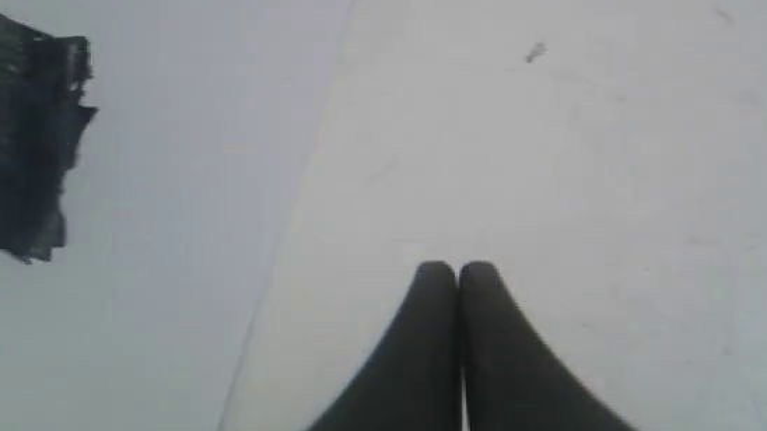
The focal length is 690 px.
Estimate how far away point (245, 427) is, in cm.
25.7
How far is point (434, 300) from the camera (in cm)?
10.2
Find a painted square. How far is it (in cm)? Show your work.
Pixel: (35, 150)
Endpoints: (48, 34), (48, 260)
Span in the image = 260 - 34 = 226 px
True span ≈ 8.1 cm
Depth = focal length × true span / span in the image = 690 × 8.1 / 226 = 24.7 cm
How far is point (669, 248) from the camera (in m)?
0.23
